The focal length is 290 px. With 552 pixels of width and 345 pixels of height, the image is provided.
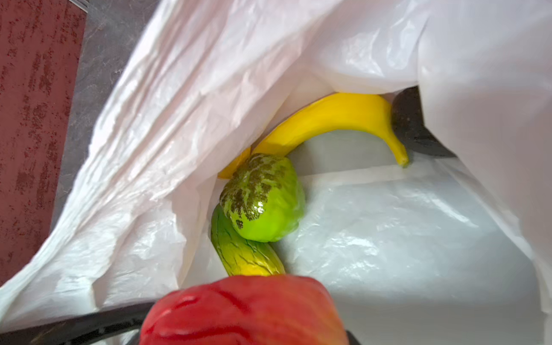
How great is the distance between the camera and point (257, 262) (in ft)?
0.870

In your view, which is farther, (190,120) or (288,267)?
(288,267)

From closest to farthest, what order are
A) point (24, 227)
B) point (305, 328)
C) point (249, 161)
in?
point (305, 328), point (249, 161), point (24, 227)

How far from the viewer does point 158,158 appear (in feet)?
0.337

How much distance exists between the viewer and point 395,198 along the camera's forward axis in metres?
0.268

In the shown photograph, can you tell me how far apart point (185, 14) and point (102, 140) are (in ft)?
0.147

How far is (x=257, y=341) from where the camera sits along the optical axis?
70mm

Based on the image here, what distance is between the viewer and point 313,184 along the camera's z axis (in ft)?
0.991

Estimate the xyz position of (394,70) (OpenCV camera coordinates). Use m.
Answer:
(0.060, -0.049, 0.161)

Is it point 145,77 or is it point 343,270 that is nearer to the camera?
point 145,77

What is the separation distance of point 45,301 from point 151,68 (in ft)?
0.394

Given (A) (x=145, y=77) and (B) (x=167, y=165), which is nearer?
(A) (x=145, y=77)

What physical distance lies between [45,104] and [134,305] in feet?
2.065

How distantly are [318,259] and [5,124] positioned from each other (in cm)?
63.2

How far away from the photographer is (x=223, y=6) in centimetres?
7.7

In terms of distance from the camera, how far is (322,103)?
280 mm

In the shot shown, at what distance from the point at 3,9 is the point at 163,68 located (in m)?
0.710

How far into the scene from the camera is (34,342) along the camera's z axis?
4.49 inches

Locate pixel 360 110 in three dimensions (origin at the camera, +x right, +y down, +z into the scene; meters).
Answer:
(0.072, -0.051, 0.268)

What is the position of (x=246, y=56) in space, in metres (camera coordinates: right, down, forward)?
(-0.009, -0.032, 0.087)

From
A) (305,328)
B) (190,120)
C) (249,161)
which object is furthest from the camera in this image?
(249,161)

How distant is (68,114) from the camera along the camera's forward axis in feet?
2.007

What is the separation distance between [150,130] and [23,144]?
646mm
